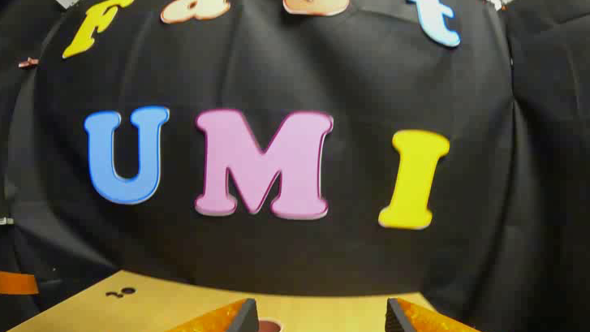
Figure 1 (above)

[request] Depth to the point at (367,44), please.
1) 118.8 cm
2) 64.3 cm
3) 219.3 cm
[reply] 2
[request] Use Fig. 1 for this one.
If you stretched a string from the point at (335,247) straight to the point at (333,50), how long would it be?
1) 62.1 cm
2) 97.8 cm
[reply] 1
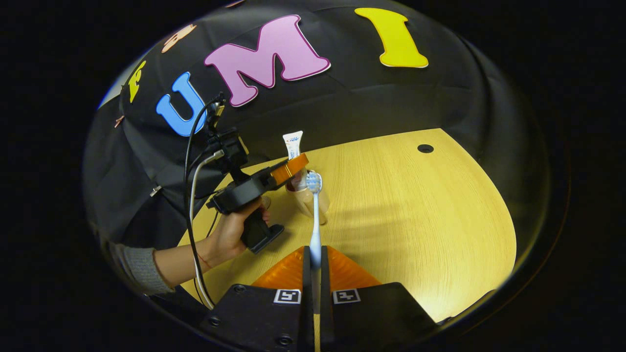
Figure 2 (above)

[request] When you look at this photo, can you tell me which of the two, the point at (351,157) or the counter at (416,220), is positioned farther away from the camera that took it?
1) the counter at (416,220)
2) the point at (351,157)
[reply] 2
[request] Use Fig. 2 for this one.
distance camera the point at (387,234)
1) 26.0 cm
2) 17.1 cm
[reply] 1
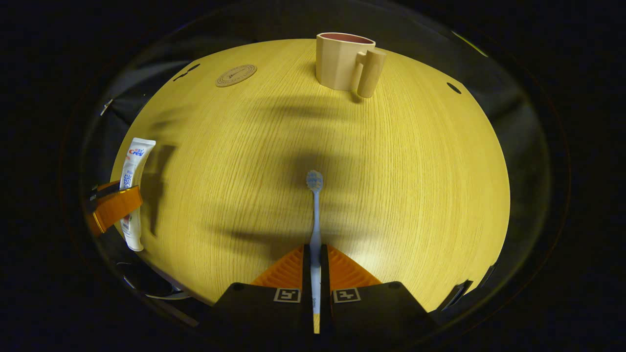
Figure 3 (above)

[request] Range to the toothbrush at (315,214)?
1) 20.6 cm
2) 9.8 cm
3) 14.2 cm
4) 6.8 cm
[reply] 3
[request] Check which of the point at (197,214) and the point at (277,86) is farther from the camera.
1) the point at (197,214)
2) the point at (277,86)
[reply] 2
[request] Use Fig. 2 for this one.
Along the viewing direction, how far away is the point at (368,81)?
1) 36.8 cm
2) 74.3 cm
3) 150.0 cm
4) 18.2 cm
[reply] 1
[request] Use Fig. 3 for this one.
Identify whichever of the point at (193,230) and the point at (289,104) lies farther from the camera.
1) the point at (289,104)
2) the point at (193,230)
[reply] 1
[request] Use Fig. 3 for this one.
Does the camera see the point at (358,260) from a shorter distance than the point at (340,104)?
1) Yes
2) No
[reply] 1
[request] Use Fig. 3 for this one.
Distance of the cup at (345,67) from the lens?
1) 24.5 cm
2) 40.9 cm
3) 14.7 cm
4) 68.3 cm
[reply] 3
